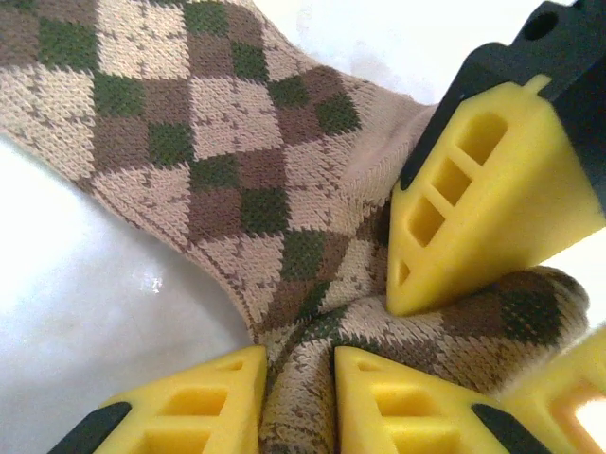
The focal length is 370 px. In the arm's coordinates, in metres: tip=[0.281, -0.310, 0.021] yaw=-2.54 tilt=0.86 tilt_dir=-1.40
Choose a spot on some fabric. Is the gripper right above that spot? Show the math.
Fabric: pixel (256, 156)
Where the gripper would land: (299, 365)
Error right in the image ≈ -0.016 m
Error up in the image ≈ 0.051 m
Image right, in the arm's axes = (cos(yaw), sin(yaw)) = (cos(-2.54), sin(-2.54)) = (-0.824, -0.566)
Image up, in the arm's axes = (-sin(yaw), cos(yaw)) = (0.566, -0.824)
Move = error right × image right + error up × image up = -0.016 × (-0.824, -0.566) + 0.051 × (0.566, -0.824) = (0.042, -0.033) m
Target = tip + move = (0.281, -0.310) + (0.042, -0.033) = (0.323, -0.343) m
Distance to move = √(0.042² + (-0.033)²) = 0.053 m
Lined up (within 0.02 m)? 0.053 ≥ 0.02, so no
